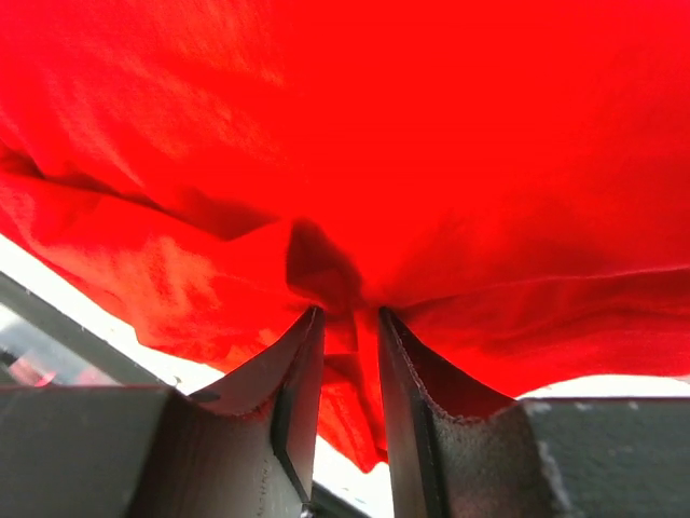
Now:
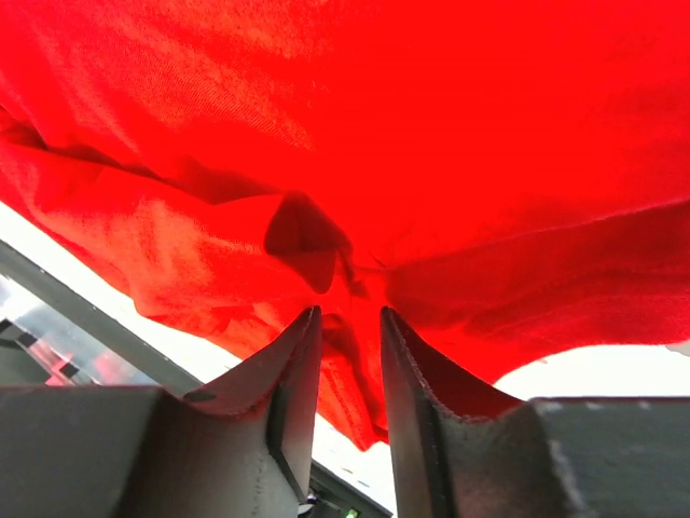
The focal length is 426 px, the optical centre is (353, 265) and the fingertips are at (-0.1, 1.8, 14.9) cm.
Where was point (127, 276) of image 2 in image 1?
[133, 308]
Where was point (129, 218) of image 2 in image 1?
[138, 253]
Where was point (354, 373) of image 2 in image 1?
[358, 399]
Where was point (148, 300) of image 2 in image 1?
[154, 332]
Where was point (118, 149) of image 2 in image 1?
[118, 179]
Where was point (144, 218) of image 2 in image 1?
[154, 254]
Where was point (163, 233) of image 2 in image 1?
[174, 268]
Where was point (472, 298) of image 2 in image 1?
[482, 328]
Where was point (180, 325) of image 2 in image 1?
[181, 352]
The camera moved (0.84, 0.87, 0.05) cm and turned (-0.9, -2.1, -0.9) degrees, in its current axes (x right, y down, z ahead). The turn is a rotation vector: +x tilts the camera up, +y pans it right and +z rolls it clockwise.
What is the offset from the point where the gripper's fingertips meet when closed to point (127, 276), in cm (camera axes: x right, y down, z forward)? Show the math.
Match in image 1: (133, 308)
Lens distortion: small
With the camera's turn undone = (133, 308) rotated by (0.9, 2.1, 0.9) degrees = (152, 297)
Disparity in x = 152 - 127 = 25 px
Pixels from centre = 152 - 353 = -201 px
Depth = (focal length * move right - pixels from centre * move ahead) / disparity = (426 * 0.84 - (-201) * 0.05) / 25 = (357.84 - (-10.05)) / 25 = 367.89 / 25 = 14.7 cm
Right of the camera = (x - centre x) * depth / focal length = (127 - 353) * 14.7 / 426 = -7.8 cm
Down from the camera = (y - centre y) * depth / focal length = (276 - 265) * 14.7 / 426 = 0.4 cm
Offset = (right, down, depth) - fingertips = (-7.8, 0.4, 14.7) - (-0.1, 1.8, 14.9) = (-7.7, -1.4, -0.2) cm
Between the fingers? no
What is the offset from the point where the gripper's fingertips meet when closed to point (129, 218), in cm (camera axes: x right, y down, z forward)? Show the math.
Match in image 1: (138, 253)
Lens distortion: small
With the camera's turn undone = (138, 253) rotated by (0.9, 2.1, 0.9) degrees = (157, 243)
Disparity in x = 157 - 129 = 28 px
Pixels from centre = 157 - 353 = -196 px
Depth = (focal length * move right - pixels from centre * move ahead) / disparity = (426 * 0.84 - (-196) * 0.05) / 28 = (357.84 - (-9.8)) / 28 = 367.64 / 28 = 13.1 cm
Right of the camera = (x - centre x) * depth / focal length = (129 - 353) * 13.1 / 426 = -6.9 cm
Down from the camera = (y - centre y) * depth / focal length = (218 - 265) * 13.1 / 426 = -1.4 cm
Offset = (right, down, depth) - fingertips = (-6.9, -1.4, 13.1) - (-0.1, 1.8, 14.9) = (-6.8, -3.2, -1.8) cm
Between the fingers? no
